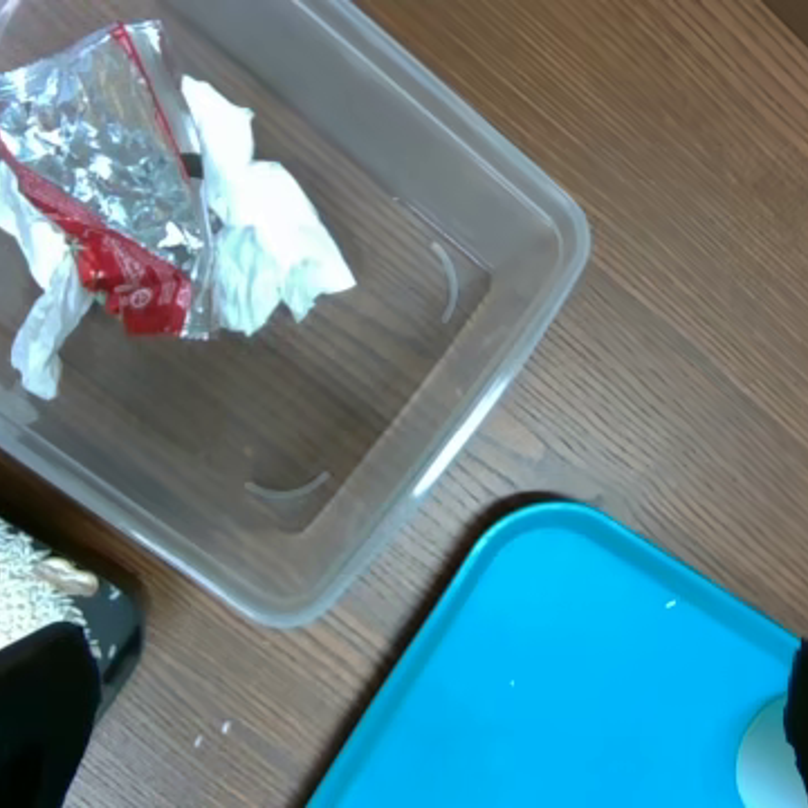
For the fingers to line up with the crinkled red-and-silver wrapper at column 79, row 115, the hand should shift 13.8 cm to the left.
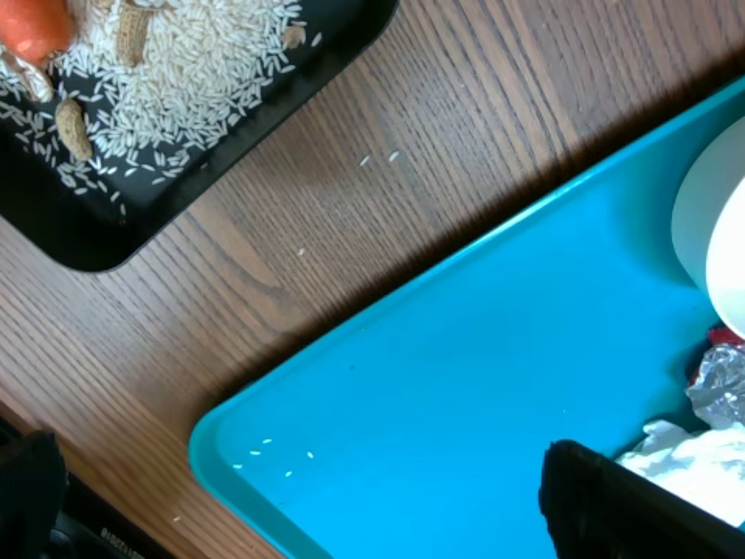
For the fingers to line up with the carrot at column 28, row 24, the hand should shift 10.2 cm to the left.
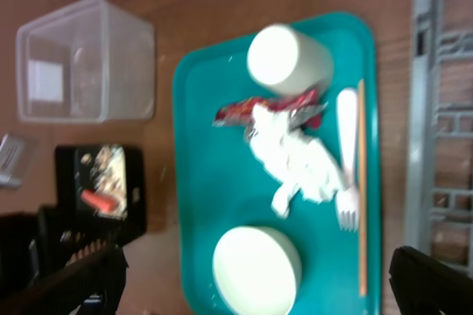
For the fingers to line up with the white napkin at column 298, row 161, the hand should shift 4.5 cm to the right.
